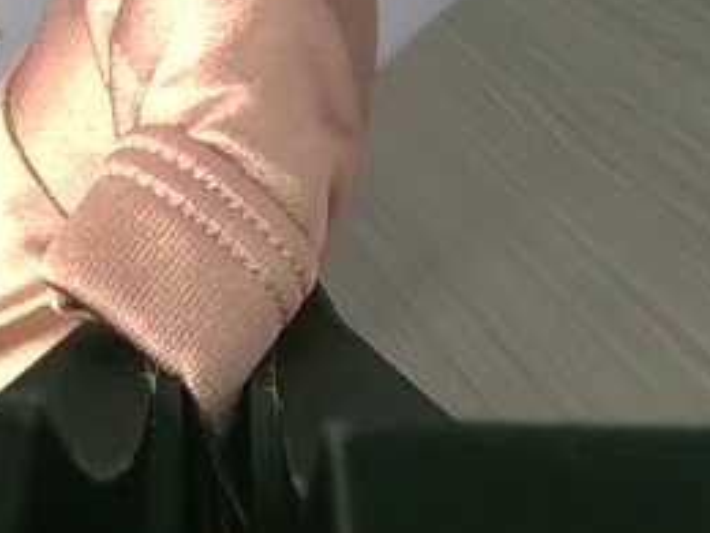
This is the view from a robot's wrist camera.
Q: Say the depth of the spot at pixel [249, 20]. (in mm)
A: Around 111 millimetres.
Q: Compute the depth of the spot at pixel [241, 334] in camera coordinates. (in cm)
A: The camera is 9.5 centimetres from the spot at pixel [241, 334].
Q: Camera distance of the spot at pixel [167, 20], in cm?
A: 11.8 centimetres.
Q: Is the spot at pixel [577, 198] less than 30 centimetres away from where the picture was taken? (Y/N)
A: N
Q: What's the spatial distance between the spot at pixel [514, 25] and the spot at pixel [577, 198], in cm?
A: 15.5 centimetres or so.
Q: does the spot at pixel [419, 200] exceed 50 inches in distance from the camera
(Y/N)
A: N
